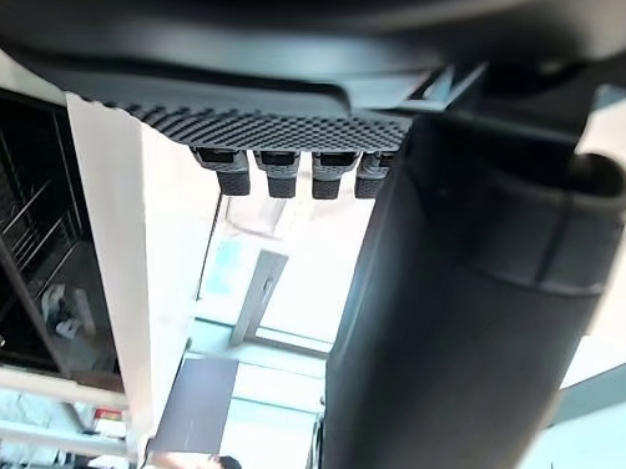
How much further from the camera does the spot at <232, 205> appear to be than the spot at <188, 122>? Depth difference is 96.8 centimeters.
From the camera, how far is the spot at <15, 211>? That's 33.5 centimeters.
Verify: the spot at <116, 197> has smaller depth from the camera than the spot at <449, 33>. no
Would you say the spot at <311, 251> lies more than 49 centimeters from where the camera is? yes
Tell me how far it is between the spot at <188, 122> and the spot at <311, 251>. Approximately 110.1 centimeters.
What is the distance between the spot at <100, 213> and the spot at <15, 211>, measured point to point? Close to 13.0 centimeters.
